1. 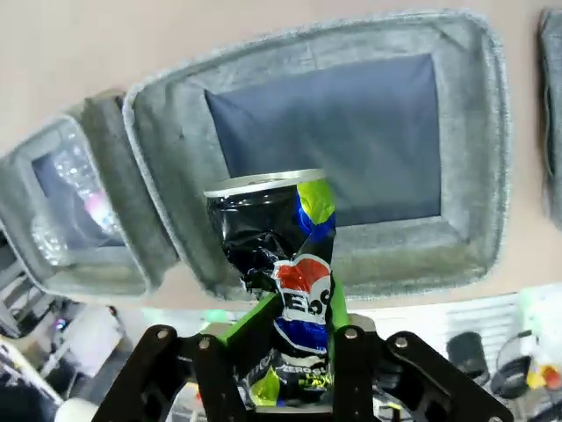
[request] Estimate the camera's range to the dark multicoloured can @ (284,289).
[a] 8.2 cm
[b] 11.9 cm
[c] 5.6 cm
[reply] b
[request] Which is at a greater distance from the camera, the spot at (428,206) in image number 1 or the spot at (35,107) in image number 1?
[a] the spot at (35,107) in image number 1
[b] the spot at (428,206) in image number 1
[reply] a
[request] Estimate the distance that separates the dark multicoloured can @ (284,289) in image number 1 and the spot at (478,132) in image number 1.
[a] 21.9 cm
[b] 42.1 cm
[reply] a
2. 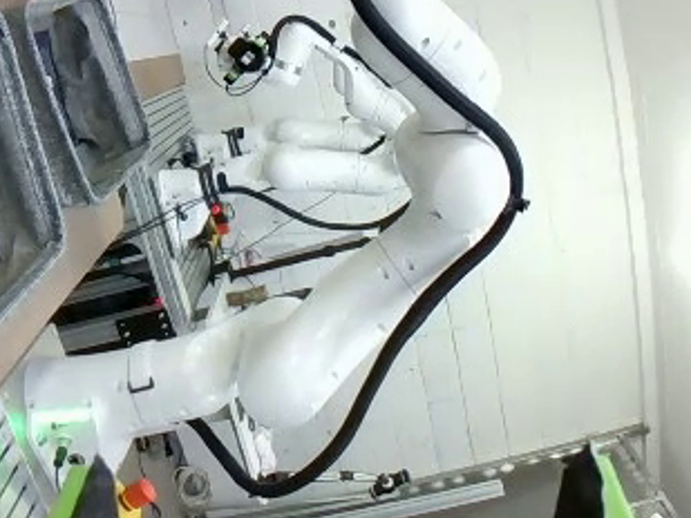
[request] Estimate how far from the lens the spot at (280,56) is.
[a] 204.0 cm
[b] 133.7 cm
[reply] a
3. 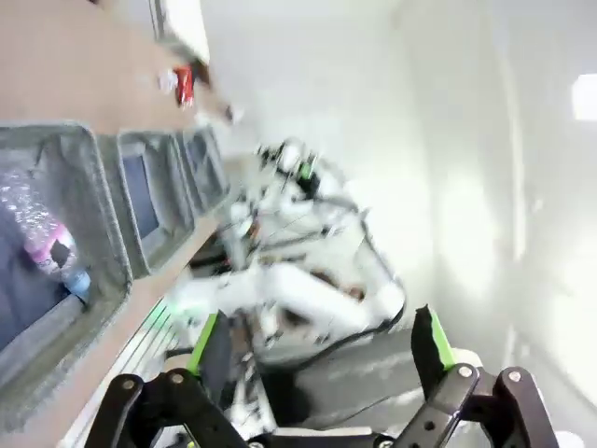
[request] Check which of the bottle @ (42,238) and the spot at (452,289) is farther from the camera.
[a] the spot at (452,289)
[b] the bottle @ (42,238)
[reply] a
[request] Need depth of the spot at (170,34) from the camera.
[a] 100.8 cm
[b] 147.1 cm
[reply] a
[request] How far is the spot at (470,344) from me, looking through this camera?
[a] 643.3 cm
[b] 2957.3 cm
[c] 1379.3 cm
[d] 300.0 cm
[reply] d
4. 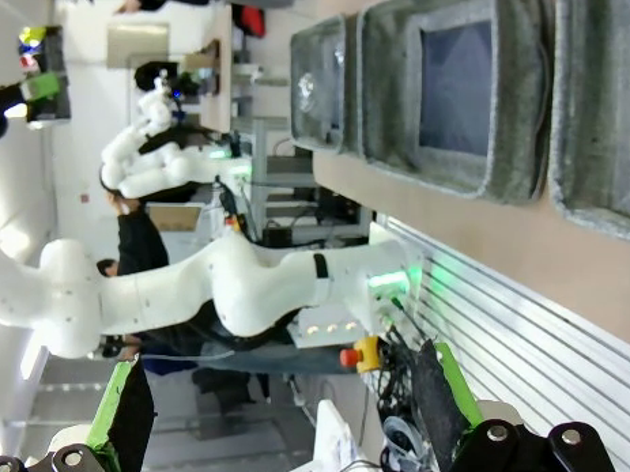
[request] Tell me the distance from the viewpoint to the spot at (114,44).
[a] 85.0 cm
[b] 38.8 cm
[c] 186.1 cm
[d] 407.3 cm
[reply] d
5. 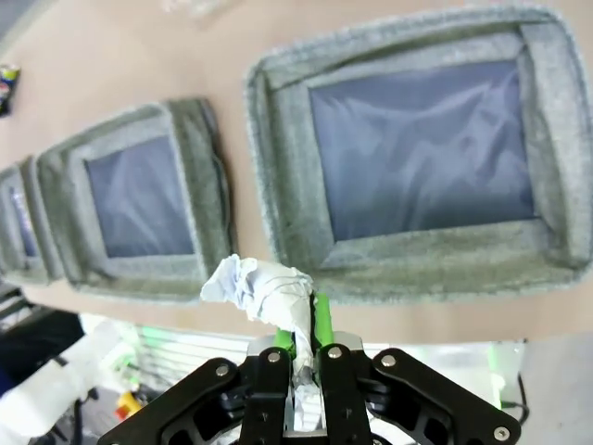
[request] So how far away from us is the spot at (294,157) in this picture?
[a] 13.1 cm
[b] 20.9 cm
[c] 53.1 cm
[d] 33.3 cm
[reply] d
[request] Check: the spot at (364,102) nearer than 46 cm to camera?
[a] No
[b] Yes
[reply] b
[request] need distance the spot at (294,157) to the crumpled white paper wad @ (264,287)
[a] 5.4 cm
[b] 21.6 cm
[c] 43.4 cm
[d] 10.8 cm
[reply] b
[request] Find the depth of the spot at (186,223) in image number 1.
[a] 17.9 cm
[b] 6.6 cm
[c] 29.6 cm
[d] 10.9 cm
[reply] c
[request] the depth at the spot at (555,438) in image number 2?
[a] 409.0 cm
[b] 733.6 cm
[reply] a
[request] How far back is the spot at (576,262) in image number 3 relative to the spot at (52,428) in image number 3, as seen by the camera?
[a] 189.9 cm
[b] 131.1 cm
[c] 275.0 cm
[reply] b
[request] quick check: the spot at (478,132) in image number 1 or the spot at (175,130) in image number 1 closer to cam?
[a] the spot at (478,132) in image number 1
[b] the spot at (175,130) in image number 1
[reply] a
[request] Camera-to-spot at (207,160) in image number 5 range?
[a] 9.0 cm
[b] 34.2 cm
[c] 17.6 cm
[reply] b
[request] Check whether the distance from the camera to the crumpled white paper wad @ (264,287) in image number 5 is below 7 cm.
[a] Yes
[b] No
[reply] b
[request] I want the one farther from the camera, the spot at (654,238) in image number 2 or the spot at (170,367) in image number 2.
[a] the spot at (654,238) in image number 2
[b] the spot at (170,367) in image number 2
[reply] a
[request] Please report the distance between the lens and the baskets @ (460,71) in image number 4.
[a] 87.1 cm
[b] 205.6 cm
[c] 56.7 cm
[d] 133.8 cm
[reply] c
